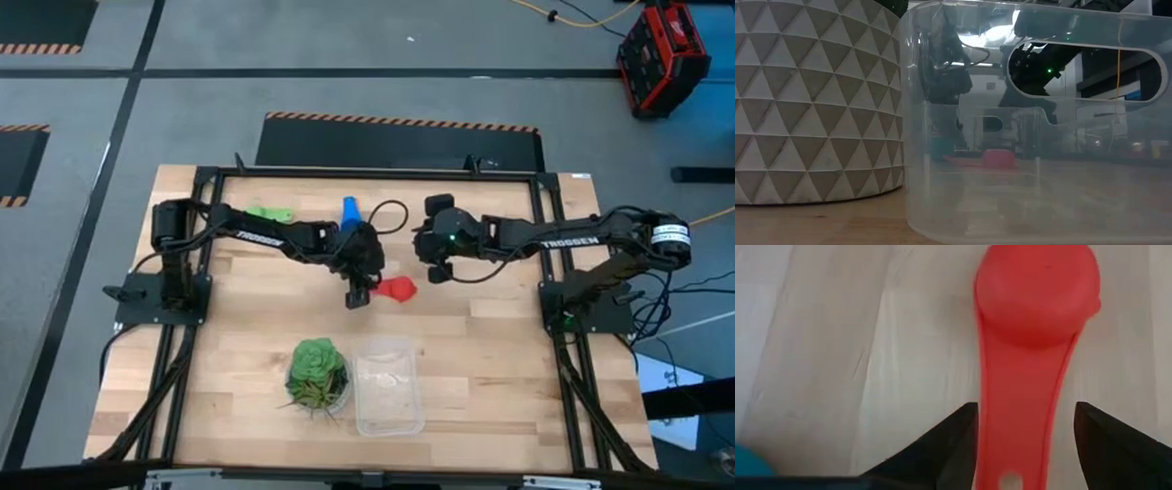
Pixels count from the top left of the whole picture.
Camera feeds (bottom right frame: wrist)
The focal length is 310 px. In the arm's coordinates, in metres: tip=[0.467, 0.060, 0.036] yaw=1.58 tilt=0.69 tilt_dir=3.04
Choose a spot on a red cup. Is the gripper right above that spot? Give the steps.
Red cup: at (1034, 328)
Where the gripper would land: (1012, 425)
Error right in the image ~ 0.007 m
Error up in the image ~ 0.041 m
Image right, in the arm's axes = (cos(yaw), sin(yaw)) = (cos(1.58), sin(1.58)) = (-0.009, 1.000)
Image up, in the arm's axes = (-sin(yaw), cos(yaw)) = (-1.000, -0.009)
Move = error right * image right + error up * image up = 0.007 * (-0.009, 1.000) + 0.041 * (-1.000, -0.009) = (-0.041, 0.007) m
Target = tip + move = (0.467, 0.060) + (-0.041, 0.007) = (0.426, 0.067) m
Length of the move = sqrt((-0.041)**2 + 0.007**2) = 0.042 m
Lined up (within 0.02 m)? 0.042 >= 0.02, so no
